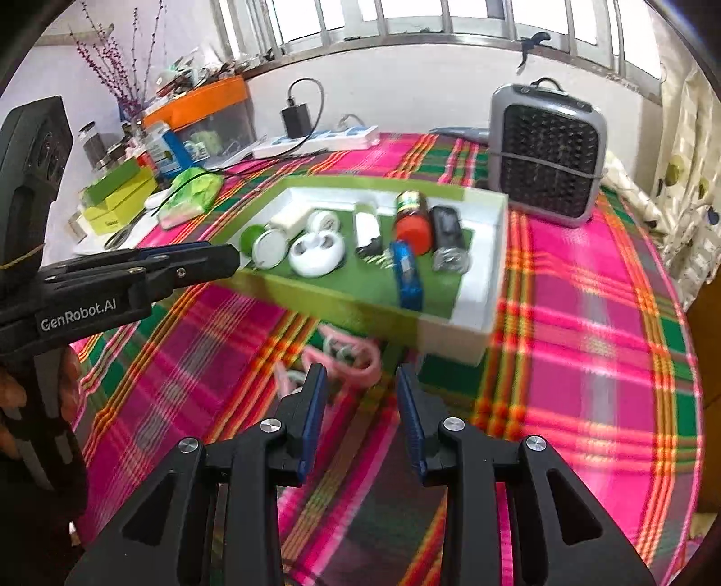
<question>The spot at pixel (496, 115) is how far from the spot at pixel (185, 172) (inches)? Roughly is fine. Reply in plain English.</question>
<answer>The distance from the spot at pixel (185, 172) to the spot at pixel (496, 115) is 19in.</answer>
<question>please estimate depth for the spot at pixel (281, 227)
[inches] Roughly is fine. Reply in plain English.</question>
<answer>The spot at pixel (281, 227) lies at roughly 10in from the camera.</answer>
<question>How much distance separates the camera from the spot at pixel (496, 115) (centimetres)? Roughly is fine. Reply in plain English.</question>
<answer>In this image, the depth of the spot at pixel (496, 115) is roughly 18cm.</answer>
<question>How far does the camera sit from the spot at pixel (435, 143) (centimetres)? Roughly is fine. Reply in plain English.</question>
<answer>From where the picture was taken, the spot at pixel (435, 143) is about 40cm away.</answer>
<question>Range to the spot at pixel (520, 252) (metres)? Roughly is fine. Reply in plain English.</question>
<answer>The spot at pixel (520, 252) sits 0.20m from the camera.</answer>
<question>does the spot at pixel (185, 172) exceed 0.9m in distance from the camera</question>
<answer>nope</answer>
